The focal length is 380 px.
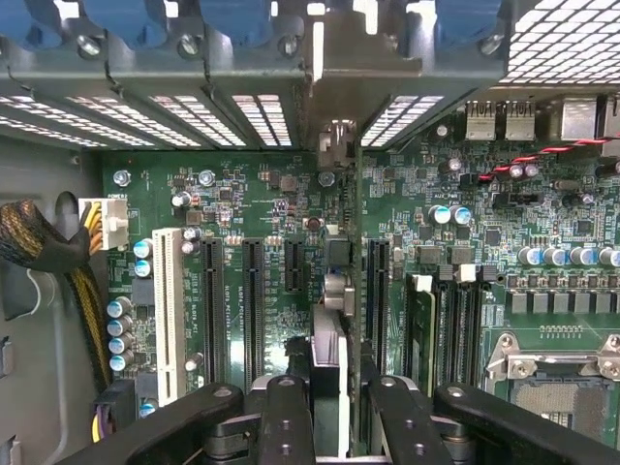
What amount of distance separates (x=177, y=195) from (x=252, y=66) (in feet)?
0.37

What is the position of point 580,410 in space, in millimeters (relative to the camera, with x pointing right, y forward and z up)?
(140, 194, -89)

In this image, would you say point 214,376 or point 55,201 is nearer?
point 55,201

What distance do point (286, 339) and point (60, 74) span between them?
147 millimetres

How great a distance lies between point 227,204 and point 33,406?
11.5 cm

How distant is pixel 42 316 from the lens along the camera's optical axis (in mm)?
155

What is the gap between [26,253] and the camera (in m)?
0.12

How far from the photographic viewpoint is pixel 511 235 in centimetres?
18.8

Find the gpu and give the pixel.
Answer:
[330,292]

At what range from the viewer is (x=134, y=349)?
0.19m

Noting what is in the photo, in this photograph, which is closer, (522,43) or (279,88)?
(279,88)

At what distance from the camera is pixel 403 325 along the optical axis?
0.19m

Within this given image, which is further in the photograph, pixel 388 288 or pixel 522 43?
pixel 388 288

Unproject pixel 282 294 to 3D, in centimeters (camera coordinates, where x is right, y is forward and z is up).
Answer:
(-1.3, 19.0, -2.8)

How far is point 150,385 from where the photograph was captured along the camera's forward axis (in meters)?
0.19

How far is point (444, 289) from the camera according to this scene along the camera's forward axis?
0.18m

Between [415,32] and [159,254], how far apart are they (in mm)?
143

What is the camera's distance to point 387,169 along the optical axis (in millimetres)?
185

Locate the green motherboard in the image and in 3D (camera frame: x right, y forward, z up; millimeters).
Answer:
(243, 204), at (-32, 187, 16)
